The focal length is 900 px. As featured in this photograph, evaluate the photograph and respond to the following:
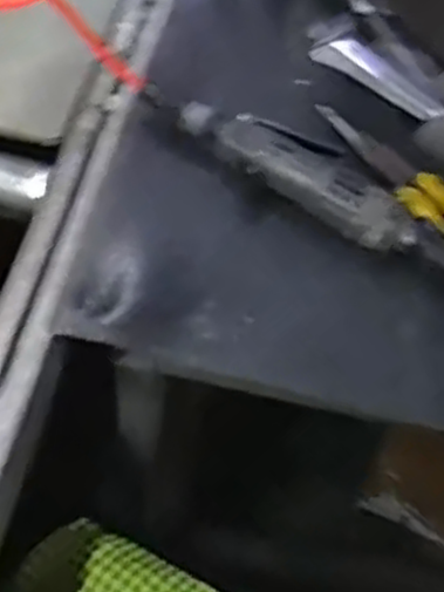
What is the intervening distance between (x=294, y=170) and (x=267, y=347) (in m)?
0.125

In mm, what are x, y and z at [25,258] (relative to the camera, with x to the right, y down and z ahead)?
(-138, -27, 635)

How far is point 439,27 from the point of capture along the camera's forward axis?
759 millimetres

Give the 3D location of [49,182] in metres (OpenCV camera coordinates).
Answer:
(-0.132, -0.087, 0.684)

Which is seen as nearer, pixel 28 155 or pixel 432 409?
pixel 432 409

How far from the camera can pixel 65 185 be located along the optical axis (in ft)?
2.190

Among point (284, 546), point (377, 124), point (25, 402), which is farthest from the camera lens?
point (284, 546)

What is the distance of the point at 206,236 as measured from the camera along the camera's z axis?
0.653m

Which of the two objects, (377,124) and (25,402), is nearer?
(25,402)

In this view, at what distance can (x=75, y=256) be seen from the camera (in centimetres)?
62.8

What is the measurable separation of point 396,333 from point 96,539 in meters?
0.293

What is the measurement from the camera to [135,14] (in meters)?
0.767

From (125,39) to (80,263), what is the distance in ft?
0.766

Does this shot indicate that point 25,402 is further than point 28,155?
No

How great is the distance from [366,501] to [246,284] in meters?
0.659

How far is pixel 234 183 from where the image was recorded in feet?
2.187

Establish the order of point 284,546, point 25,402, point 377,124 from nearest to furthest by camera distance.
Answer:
point 25,402 < point 377,124 < point 284,546

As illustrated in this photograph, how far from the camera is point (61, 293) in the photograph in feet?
2.025

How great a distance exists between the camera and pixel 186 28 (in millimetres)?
782

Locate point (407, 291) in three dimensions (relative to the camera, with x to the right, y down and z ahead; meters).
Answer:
(0.127, -0.004, 0.629)

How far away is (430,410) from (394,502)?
61.6cm

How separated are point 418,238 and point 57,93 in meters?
0.298

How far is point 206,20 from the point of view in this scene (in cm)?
77.0
